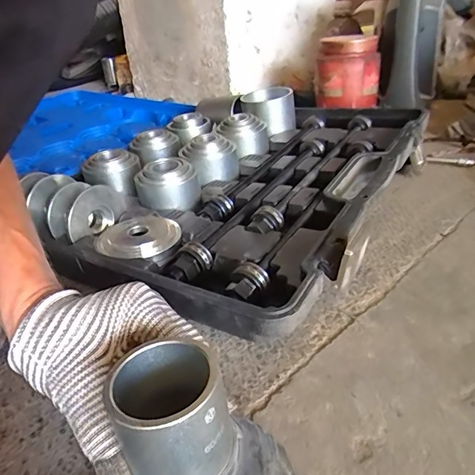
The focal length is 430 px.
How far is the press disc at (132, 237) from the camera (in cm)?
43.8
